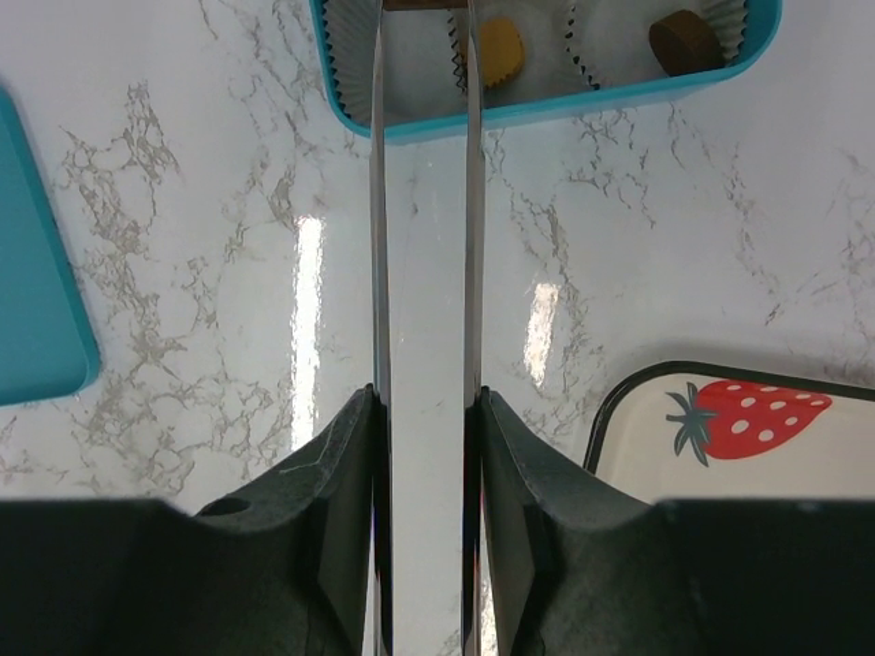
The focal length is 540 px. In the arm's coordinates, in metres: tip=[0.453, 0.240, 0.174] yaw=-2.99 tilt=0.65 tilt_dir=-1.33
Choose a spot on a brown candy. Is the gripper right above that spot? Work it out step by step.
Brown candy: at (685, 44)
Where the gripper would land: (448, 304)
Error right in the image ≈ 0.106 m
Error up in the image ≈ 0.125 m
Image right, in the arm's axes = (cos(yaw), sin(yaw)) = (cos(-2.99), sin(-2.99)) = (-0.989, -0.151)
Image up, in the arm's axes = (-sin(yaw), cos(yaw)) = (0.151, -0.989)
Move = error right × image right + error up × image up = 0.106 × (-0.989, -0.151) + 0.125 × (0.151, -0.989) = (-0.086, -0.140) m
Target = tip + move = (0.453, 0.240) + (-0.086, -0.140) = (0.367, 0.100) m
Distance to move = √((-0.086)² + (-0.140)²) = 0.164 m
Lined up (within 0.02 m)? 0.164 ≥ 0.02, so no
